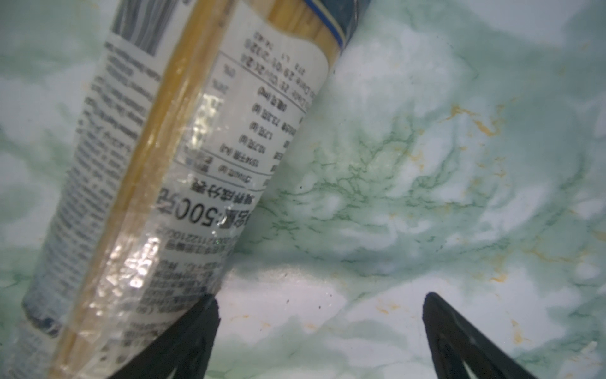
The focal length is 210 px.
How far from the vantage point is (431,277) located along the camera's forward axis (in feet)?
0.388

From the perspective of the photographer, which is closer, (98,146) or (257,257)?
(98,146)

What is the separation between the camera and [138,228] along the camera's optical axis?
7.0cm

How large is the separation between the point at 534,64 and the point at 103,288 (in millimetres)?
200

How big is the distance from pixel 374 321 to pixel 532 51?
0.151 m

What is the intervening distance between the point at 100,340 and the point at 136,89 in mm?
83

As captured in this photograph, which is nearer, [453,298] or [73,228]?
[73,228]

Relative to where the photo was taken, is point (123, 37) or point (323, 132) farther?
point (323, 132)

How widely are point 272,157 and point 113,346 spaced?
0.283 ft

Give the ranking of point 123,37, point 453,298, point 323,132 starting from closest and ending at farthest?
point 123,37 → point 323,132 → point 453,298

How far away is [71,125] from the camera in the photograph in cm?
9.5

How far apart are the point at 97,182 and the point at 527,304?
21.5 centimetres

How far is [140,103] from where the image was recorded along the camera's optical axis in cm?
6.5

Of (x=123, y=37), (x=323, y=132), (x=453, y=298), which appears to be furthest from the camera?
(x=453, y=298)

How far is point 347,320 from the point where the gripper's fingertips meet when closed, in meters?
0.038

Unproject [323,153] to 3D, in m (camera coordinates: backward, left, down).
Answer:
(-0.103, -0.003, -0.014)

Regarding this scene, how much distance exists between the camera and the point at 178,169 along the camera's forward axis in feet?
0.221

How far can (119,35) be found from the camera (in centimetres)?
6.6

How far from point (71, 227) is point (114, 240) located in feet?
0.059

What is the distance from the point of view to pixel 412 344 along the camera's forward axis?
0.412 ft

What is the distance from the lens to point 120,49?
0.066 metres

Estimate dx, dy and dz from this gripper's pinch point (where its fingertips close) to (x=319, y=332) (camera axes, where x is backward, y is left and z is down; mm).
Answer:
(-26, -1, 29)

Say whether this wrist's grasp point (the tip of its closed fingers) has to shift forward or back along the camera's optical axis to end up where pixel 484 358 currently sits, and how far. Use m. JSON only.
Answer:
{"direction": "back", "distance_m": 0.034}

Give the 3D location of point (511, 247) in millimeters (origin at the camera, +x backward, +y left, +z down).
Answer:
(-118, -107, 33)

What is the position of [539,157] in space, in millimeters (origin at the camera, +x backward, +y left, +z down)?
(-110, -114, -13)

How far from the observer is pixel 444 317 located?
7.7cm

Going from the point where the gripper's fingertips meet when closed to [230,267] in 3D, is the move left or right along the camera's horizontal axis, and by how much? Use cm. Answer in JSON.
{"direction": "left", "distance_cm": 4.5}
